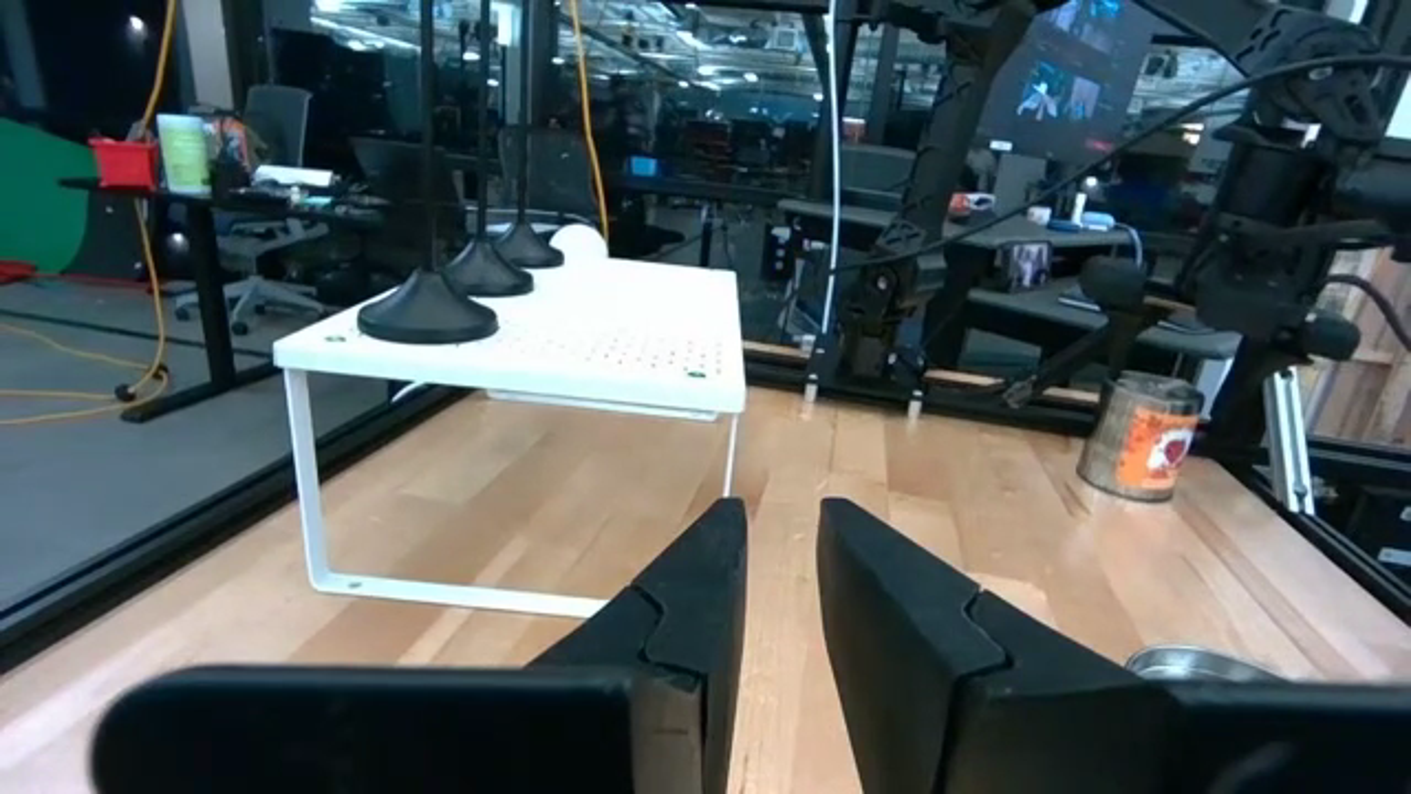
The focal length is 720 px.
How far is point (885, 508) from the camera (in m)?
0.524
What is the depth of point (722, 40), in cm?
308.7
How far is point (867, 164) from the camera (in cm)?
142.4
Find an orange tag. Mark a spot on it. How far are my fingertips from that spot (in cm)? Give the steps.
Where the fingertips would meet: at (777, 529), depth ~ 11.0 cm
Orange tag: at (1162, 431), depth ~ 56.5 cm
Ahead = object depth - fingertip depth = 56.5 - 11.0 = 45.5 cm
Right of the fingertips ~ 35.0 cm
Down from the fingertips ~ 0.3 cm
Distance = sqrt(ahead**2 + right**2 + down**2) = sqrt(45.5**2 + 35.0**2 + 0.3**2) = 57.4 cm
